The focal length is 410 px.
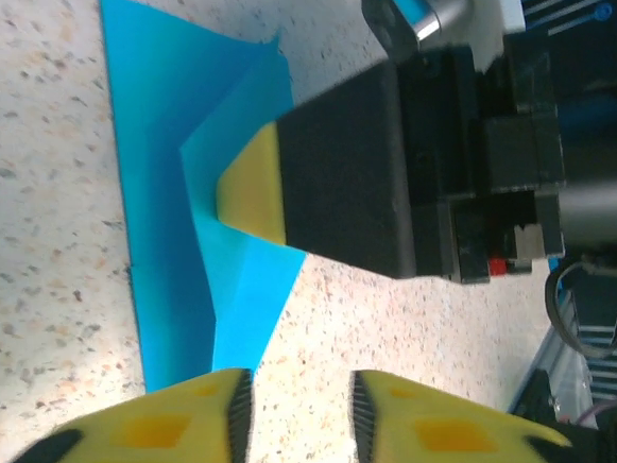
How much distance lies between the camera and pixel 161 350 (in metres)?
0.15

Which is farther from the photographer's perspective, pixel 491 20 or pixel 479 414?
pixel 491 20

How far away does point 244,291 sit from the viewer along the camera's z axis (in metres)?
0.18

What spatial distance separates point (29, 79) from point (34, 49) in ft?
0.03

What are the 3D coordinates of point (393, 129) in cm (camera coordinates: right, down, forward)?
(2.3, -2.7, 11.2)

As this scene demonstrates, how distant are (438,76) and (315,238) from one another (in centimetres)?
5.7

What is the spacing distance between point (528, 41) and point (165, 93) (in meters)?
0.12

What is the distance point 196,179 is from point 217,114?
0.03 m

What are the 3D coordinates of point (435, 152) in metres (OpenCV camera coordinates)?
(0.035, -0.022, 0.115)

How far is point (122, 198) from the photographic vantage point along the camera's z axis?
0.468 ft

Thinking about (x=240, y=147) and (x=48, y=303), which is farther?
(x=240, y=147)

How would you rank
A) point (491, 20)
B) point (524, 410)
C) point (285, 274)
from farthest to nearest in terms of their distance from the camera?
point (524, 410) > point (285, 274) > point (491, 20)

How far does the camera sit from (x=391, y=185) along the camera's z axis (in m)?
0.11

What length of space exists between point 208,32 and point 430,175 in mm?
122

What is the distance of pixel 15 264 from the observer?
0.384 feet

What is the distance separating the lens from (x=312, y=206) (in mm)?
116

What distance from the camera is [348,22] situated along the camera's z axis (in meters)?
0.26

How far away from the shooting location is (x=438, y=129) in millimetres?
116

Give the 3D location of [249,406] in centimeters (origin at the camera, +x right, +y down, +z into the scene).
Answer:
(-1.3, 3.8, 9.0)

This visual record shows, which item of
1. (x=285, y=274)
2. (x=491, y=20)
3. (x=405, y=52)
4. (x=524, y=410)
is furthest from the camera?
(x=524, y=410)

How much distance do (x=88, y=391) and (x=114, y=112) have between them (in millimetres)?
94

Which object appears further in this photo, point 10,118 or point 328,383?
point 328,383

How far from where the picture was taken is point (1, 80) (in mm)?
119
